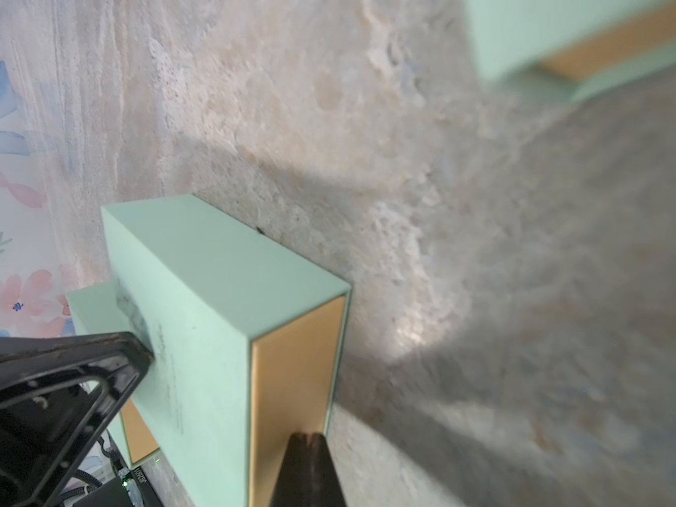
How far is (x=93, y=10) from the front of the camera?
171 millimetres

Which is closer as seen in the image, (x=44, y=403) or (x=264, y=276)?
(x=264, y=276)

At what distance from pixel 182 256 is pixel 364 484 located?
8.9 cm

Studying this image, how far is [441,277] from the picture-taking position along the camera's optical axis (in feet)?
0.248

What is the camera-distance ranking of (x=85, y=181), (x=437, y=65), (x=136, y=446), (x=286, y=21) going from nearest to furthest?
(x=437, y=65) → (x=286, y=21) → (x=136, y=446) → (x=85, y=181)

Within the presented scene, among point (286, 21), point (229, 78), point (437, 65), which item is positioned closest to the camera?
point (437, 65)

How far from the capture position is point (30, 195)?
47.8 centimetres

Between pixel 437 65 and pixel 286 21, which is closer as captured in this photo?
pixel 437 65

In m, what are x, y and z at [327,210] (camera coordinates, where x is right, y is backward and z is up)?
(-0.004, -0.093, 0.011)

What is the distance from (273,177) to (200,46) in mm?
55

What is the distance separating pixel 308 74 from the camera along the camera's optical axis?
0.088 meters

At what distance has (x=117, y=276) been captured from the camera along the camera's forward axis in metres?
0.126

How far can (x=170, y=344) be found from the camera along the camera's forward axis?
0.338 ft

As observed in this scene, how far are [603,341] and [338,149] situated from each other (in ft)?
0.213

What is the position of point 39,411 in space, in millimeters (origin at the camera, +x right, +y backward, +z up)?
(-120, -122, -59)

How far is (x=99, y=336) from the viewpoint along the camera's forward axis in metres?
0.116

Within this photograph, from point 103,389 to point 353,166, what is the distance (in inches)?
4.71

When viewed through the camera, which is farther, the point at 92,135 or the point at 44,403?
the point at 92,135

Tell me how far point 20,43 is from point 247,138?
14.78 inches

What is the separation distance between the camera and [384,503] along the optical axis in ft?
0.338

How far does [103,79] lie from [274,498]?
0.218 m

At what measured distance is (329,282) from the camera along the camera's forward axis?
0.094 m

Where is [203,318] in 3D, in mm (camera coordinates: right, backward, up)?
(-35, -83, -15)
